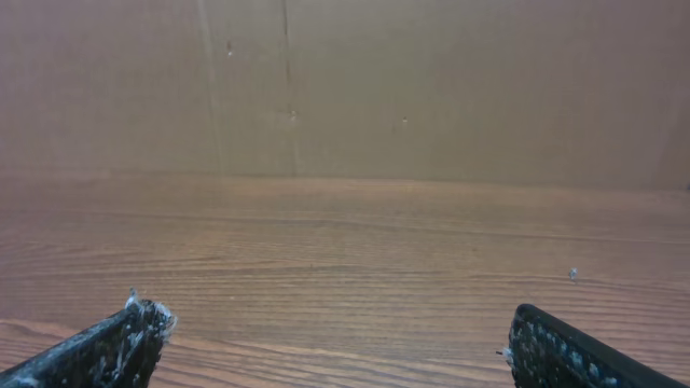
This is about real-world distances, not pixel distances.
How much distance lies between the spot at [604, 216] and the spot at [167, 354], point to point?
Answer: 57.7 cm
How far does the spot at [262, 217] lie from the point of view of this shot?
Answer: 52.1 cm
Based on this photo, what's the distance between the spot at [589, 111] and the cardboard wall at [431, 86]?
Answer: 25.1 cm
